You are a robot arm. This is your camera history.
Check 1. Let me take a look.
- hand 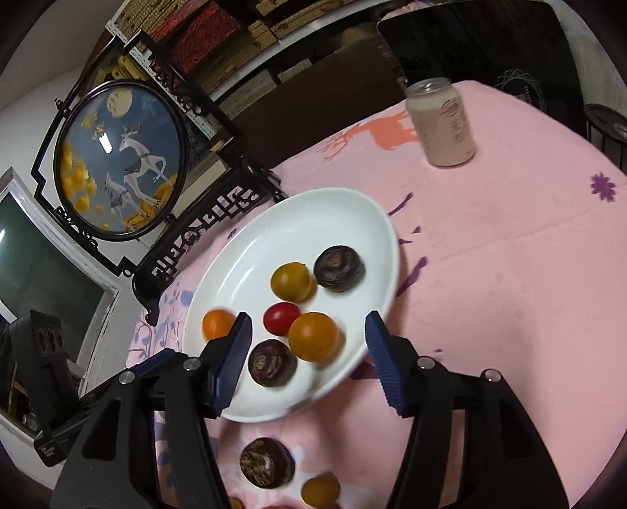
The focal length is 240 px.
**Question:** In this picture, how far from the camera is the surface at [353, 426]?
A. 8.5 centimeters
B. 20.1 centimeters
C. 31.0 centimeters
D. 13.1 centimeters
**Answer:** D. 13.1 centimeters

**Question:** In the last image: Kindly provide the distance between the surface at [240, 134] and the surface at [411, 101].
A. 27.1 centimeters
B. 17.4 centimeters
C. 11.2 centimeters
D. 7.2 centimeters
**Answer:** A. 27.1 centimeters

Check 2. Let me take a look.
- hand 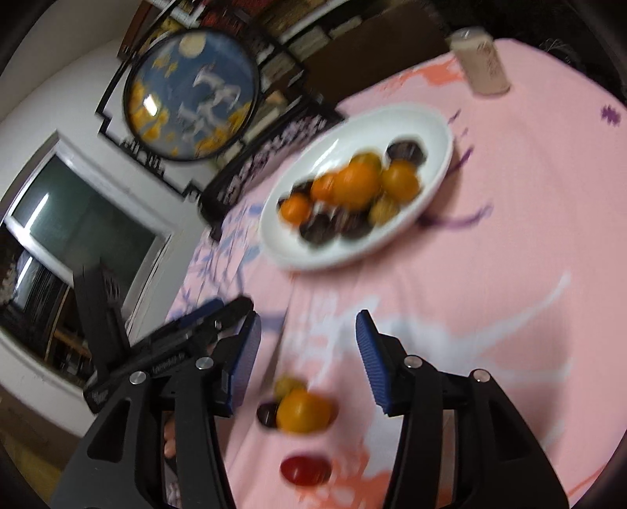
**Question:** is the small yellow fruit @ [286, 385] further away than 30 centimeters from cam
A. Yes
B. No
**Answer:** B. No

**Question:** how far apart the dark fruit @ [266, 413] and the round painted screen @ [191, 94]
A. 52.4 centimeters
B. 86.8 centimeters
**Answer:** A. 52.4 centimeters

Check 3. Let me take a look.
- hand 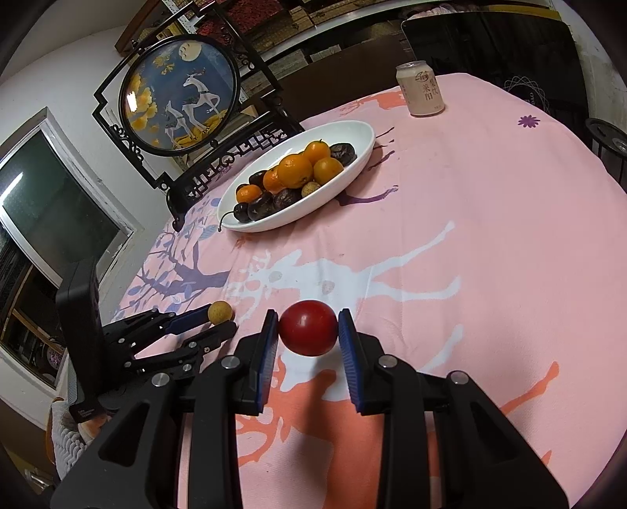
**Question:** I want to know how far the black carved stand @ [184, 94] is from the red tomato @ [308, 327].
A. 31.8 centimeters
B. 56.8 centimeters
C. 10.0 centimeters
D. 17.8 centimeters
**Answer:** B. 56.8 centimeters

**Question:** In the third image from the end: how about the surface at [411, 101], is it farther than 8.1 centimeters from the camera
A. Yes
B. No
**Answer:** A. Yes

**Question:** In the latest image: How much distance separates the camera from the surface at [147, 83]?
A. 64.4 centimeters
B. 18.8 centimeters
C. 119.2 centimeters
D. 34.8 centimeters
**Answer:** D. 34.8 centimeters

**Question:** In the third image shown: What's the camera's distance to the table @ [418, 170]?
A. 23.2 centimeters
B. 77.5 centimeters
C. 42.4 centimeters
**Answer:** A. 23.2 centimeters

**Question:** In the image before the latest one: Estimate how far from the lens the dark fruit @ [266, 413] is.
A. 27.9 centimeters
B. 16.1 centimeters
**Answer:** B. 16.1 centimeters

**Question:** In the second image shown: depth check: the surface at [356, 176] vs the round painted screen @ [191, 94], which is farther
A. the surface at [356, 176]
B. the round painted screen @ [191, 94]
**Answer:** B. the round painted screen @ [191, 94]

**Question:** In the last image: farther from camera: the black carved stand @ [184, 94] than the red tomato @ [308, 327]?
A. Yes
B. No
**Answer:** A. Yes

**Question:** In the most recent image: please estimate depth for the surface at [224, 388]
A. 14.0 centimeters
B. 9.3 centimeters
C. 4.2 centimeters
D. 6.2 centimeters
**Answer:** D. 6.2 centimeters

